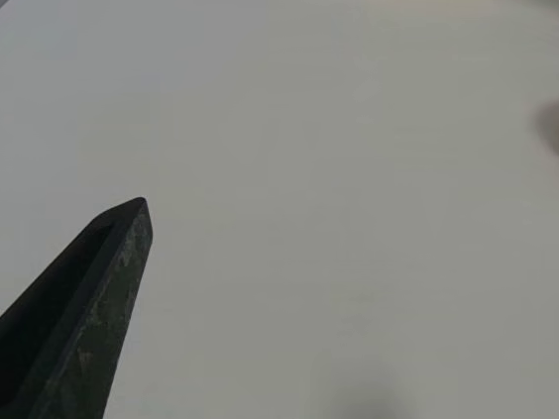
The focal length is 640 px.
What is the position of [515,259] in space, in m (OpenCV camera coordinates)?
(0.094, 0.020, 0.246)

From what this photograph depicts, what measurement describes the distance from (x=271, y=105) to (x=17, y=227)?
0.465 ft

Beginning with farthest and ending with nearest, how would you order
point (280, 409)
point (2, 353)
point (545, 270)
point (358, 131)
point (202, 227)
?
point (358, 131) > point (202, 227) > point (545, 270) > point (280, 409) > point (2, 353)

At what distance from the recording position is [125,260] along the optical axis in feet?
0.365

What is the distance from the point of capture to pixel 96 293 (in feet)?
0.319

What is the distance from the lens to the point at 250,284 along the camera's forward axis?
246 millimetres

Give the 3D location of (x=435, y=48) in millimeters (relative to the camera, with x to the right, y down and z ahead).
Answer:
(98, -100, 394)

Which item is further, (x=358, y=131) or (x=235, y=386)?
(x=358, y=131)

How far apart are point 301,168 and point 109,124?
0.361 ft

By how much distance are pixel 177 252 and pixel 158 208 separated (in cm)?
3.1

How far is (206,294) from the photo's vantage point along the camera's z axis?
0.244 m

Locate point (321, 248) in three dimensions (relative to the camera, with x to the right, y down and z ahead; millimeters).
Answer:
(18, 16, 259)

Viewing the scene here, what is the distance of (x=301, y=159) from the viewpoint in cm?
30.7

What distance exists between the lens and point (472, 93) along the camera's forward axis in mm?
349

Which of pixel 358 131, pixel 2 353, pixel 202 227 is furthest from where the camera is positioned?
pixel 358 131

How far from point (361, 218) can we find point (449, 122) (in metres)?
0.090

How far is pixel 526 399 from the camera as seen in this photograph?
0.198 metres

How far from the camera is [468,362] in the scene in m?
0.210

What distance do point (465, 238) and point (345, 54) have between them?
174 millimetres

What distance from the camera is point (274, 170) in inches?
11.92

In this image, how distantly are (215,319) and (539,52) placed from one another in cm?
27.2

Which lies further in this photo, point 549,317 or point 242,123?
point 242,123

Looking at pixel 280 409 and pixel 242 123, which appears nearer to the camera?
pixel 280 409
